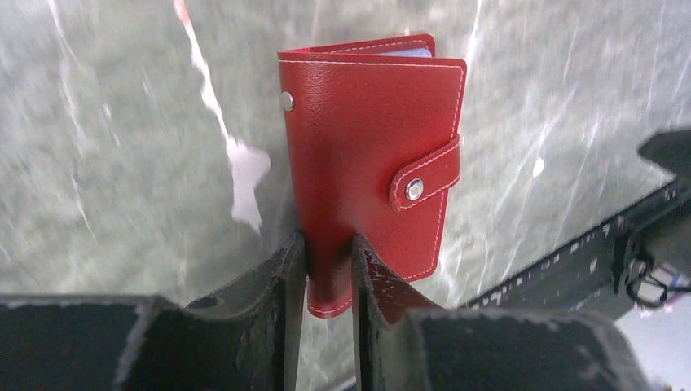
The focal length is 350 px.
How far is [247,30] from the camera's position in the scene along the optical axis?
120mm

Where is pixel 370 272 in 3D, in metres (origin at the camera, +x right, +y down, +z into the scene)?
(0.007, 0.021, 0.098)

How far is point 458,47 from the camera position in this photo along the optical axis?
16.1cm

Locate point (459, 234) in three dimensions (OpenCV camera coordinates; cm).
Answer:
(6.6, 2.1, 20.2)

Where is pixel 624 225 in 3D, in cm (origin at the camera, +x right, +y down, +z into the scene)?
(23.3, 2.3, 29.0)

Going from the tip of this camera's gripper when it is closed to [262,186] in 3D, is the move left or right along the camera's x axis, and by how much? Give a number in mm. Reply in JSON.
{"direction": "left", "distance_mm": 26}

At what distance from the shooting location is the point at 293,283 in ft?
0.31

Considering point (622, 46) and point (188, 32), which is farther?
point (622, 46)

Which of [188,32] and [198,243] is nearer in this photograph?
[188,32]

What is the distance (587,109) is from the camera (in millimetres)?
221

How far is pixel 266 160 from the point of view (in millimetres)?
137

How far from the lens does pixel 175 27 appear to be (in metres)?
0.11

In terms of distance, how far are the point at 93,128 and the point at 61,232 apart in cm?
3.6

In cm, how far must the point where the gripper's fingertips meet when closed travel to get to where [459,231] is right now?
8.8

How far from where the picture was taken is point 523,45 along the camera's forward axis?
0.588 ft

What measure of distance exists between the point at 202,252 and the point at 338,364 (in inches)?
4.01

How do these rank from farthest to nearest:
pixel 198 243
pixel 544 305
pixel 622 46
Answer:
1. pixel 544 305
2. pixel 622 46
3. pixel 198 243

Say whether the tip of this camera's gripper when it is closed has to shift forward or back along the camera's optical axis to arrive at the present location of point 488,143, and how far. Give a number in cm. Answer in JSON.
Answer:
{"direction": "forward", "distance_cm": 4.0}

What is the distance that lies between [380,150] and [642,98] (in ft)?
0.76

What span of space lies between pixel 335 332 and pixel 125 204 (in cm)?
11.6

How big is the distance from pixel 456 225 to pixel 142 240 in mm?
154

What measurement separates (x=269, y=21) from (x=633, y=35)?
23.2cm

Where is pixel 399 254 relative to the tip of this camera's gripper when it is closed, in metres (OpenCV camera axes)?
(0.031, 0.009, 0.012)

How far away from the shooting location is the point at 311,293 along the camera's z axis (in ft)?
0.50

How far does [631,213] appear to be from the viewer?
0.29 meters

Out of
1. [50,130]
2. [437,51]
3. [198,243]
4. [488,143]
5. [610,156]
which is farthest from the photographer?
[610,156]
